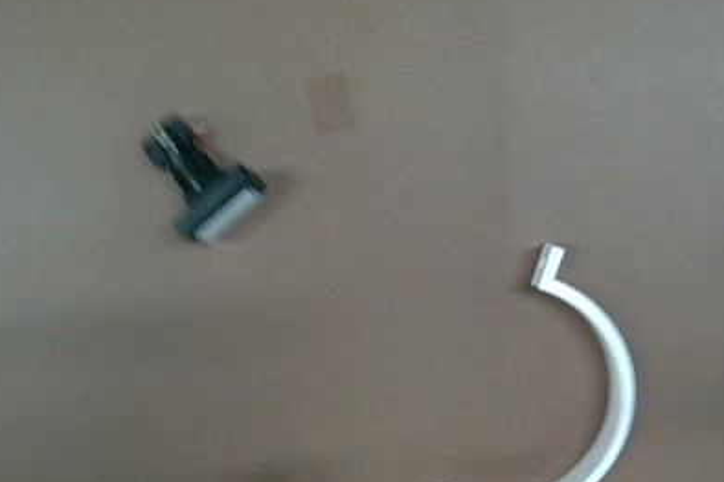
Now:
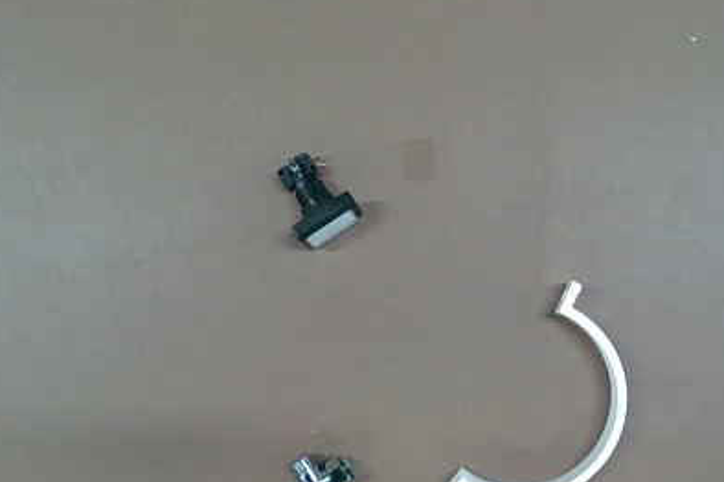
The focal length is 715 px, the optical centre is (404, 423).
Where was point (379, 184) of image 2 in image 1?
[282, 145]
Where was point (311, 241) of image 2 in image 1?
[203, 236]
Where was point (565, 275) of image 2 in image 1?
[539, 234]
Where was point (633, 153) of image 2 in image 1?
[612, 62]
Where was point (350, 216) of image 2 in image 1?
[248, 195]
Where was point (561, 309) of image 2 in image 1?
[539, 283]
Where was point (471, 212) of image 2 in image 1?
[408, 167]
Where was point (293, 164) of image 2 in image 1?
[161, 135]
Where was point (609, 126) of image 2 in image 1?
[577, 27]
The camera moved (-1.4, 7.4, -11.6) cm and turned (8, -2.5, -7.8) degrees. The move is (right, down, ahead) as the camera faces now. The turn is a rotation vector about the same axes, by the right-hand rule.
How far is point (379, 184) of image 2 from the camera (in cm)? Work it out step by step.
In image 1: (282, 145)
Lens distortion: small
Corrected for the turn = (282, 145) rotated by (-8, 2.5, 7.8) degrees = (349, 245)
Parallax in y = 245 - 184 = 61 px
Pixels from centre = 245 - 423 = -178 px
Depth = (focal length × move down - pixels from centre × move ahead) / parallax = (715 × 7.4 - (-178) × (-11.6)) / 61 = (5291 - 2064.8) / 61 = 3226.2 / 61 = 52.9 cm
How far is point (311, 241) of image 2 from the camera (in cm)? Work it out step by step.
In image 1: (203, 236)
Lens distortion: small
Corrected for the turn = (203, 236) rotated by (-8, 2.5, 7.8) degrees = (261, 318)
Parallax in y = 318 - 241 = 77 px
Pixels from centre = 318 - 423 = -105 px
Depth = (focal length × move down - pixels from centre × move ahead) / parallax = (715 × 7.4 - (-105) × (-11.6)) / 77 = (5291 - 1218) / 77 = 4073 / 77 = 52.9 cm
